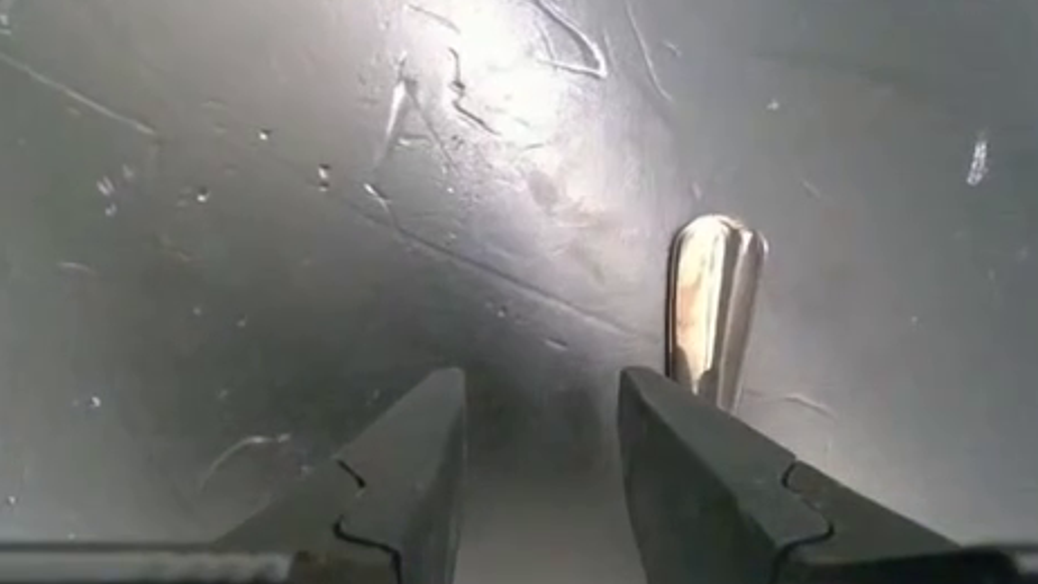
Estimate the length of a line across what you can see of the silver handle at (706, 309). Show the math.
True span ~ 1.6 cm
Edge pixels: (666, 302), (752, 318)
Span in pixels = sqrt((752 - 666)**2 + (318 - 302)**2) = 87 px
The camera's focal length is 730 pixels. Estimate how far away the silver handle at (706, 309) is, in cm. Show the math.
Depth = focal length * true span / span in pixels = 730 * 1.6 / 87 = 13.4 cm
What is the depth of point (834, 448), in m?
0.13
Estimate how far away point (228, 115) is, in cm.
12.7
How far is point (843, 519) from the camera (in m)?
0.06
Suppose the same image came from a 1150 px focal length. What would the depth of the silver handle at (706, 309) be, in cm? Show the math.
Depth = focal length * true span / span in pixels = 1150 * 1.6 / 87 = 21.1 cm
